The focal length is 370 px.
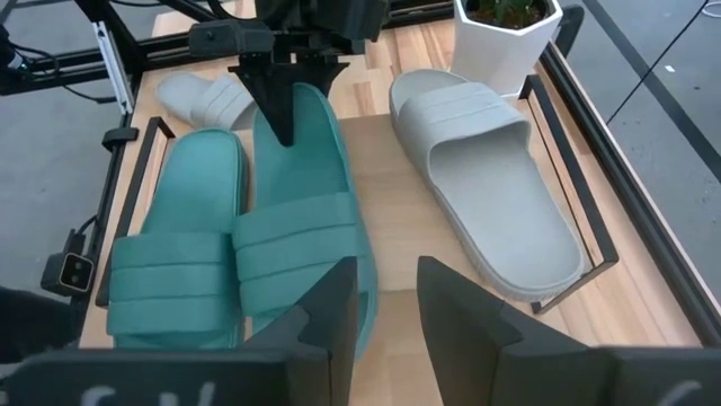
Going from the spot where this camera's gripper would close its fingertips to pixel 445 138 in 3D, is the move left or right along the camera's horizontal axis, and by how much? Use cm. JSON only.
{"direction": "right", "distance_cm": 6.3}

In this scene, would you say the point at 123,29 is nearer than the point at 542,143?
No

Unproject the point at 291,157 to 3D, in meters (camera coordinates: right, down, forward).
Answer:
(-0.058, -0.041, 0.324)

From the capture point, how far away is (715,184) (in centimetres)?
135.3

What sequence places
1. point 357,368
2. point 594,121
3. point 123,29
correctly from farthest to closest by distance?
point 123,29 → point 594,121 → point 357,368

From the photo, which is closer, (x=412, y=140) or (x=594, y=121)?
(x=412, y=140)

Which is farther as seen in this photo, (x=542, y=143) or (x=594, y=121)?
(x=594, y=121)

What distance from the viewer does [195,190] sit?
13.23 inches

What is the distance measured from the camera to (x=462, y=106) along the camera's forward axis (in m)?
0.31

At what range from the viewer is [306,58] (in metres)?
0.33

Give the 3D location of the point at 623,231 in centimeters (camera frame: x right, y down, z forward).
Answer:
(34.1, 3.5, 46.0)

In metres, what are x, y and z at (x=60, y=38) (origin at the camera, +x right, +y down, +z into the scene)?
(-1.806, -1.005, 2.199)

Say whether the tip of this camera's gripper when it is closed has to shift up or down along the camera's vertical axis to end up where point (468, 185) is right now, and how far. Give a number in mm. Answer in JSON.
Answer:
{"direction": "up", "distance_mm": 34}

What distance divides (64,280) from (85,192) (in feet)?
4.75

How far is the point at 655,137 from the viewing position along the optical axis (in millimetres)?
1488

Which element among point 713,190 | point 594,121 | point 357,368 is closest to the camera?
point 357,368

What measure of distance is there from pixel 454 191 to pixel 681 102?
186.4 centimetres

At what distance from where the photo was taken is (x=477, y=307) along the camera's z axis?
72 mm

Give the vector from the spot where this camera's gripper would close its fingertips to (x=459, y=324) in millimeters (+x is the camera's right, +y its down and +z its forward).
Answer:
(10, 6, -35)

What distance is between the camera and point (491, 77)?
1.708ft

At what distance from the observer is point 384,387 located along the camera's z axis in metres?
0.40

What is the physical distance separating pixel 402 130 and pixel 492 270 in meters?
0.16

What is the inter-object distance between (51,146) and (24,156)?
12.9cm

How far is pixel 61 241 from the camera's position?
1.50 metres

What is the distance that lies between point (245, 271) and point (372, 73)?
0.47m

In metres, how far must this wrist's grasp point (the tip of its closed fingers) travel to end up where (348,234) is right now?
0.16

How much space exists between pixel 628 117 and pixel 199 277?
6.131ft
